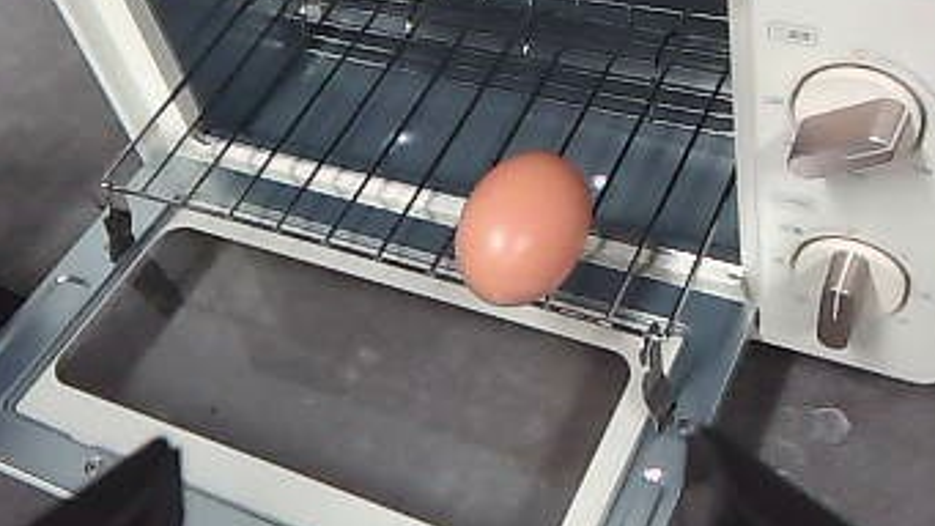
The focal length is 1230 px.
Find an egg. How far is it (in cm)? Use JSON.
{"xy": [527, 209], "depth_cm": 42.1}
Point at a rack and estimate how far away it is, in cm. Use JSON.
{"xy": [349, 97], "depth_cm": 61.8}
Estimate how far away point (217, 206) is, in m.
0.576
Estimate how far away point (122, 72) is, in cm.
54.6
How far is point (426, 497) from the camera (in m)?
0.474
